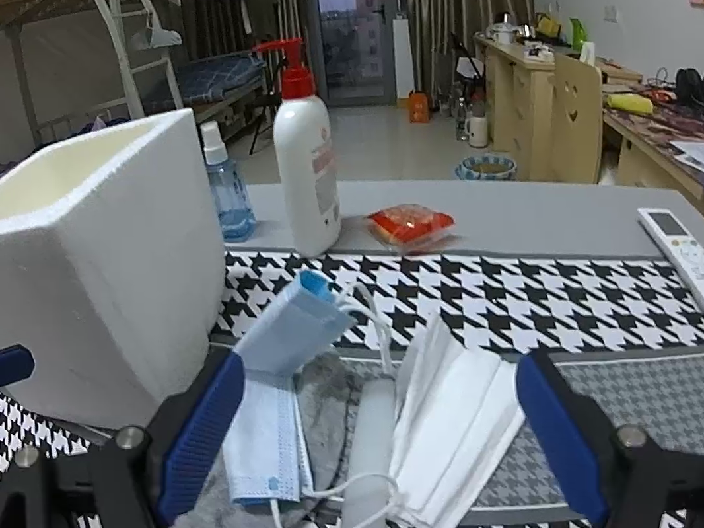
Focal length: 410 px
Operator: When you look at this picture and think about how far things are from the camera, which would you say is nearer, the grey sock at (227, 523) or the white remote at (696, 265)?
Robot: The grey sock is nearer the lens.
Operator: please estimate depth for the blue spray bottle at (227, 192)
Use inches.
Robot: Somewhere near 15.6 in.
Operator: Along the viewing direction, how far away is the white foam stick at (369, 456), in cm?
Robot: Roughly 19.9 cm from the viewpoint.
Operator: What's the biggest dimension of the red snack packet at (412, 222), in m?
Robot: I'd guess 0.076 m.
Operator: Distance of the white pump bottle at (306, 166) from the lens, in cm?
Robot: Roughly 33.4 cm from the viewpoint.
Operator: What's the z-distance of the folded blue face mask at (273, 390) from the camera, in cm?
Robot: 23.2 cm or so.
